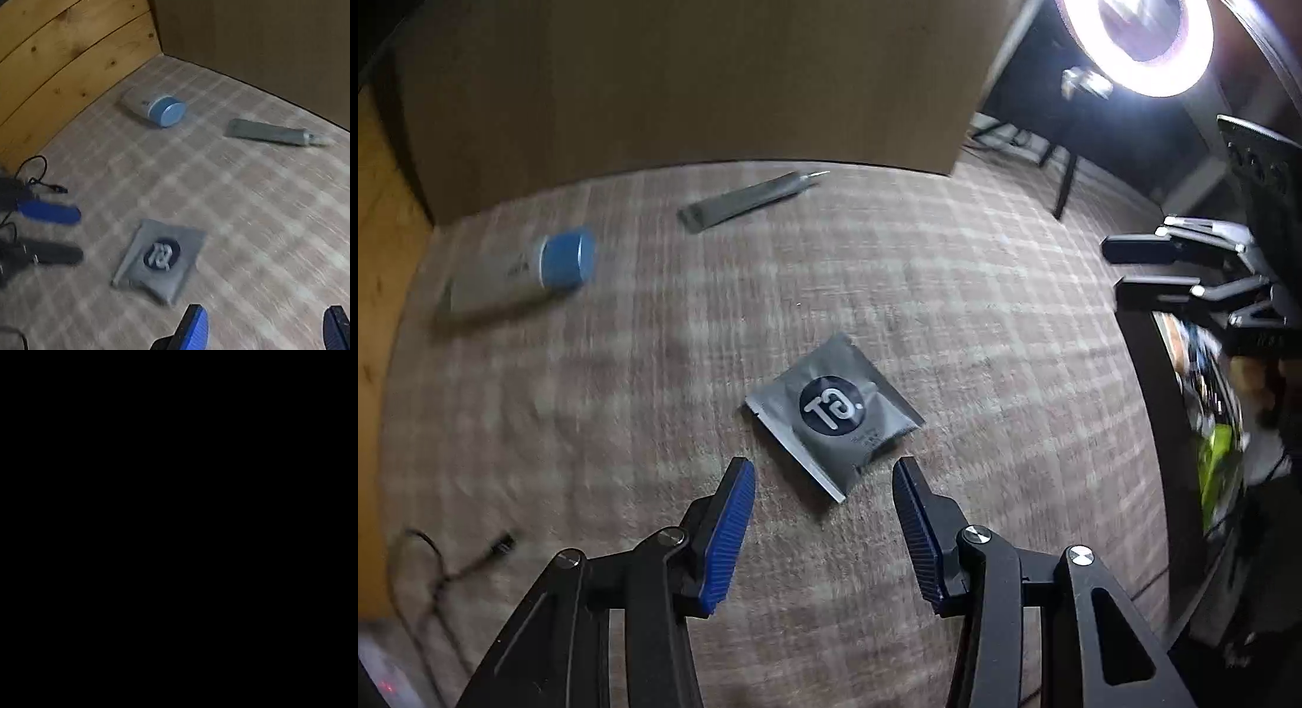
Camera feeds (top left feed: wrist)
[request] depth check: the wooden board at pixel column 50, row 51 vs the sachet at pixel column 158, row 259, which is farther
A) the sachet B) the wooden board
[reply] B)
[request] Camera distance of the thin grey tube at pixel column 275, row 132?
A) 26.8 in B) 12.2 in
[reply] B)
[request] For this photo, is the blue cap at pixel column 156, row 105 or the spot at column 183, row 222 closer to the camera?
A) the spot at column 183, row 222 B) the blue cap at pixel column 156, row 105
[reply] A)
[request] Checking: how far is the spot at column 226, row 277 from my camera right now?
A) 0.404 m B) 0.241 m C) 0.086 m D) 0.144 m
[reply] B)
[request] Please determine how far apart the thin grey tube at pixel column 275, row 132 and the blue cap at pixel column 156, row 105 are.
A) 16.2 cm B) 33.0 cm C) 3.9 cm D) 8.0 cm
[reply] A)
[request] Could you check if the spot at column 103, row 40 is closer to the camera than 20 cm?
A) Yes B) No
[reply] B)
